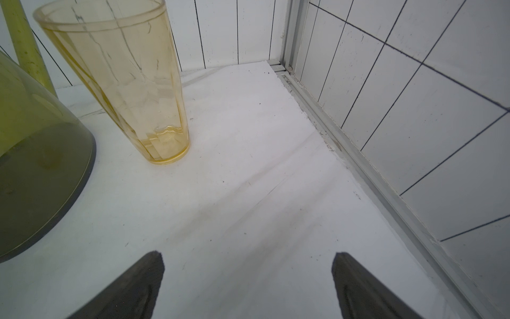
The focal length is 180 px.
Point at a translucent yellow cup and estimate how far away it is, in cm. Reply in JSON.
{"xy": [112, 38], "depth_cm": 11.6}
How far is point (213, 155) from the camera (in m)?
0.229
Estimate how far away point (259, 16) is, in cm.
36.4
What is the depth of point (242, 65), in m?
0.382
